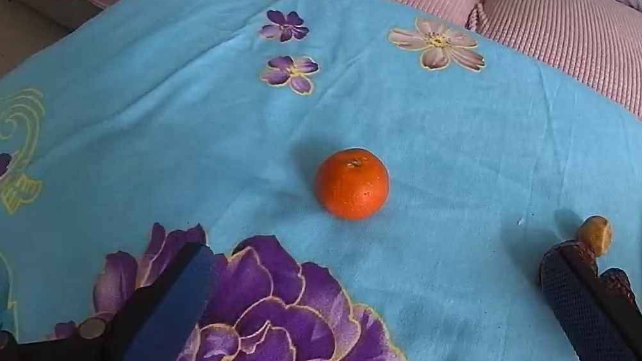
Shove the small orange seen at (353, 182) away from the small tan fruit seen at (594, 232): does it go left or right in this picture? left
On a slide of this picture viewed from its reverse side, which way from the small orange seen at (353, 182) is the small tan fruit seen at (594, 232), right or left? left
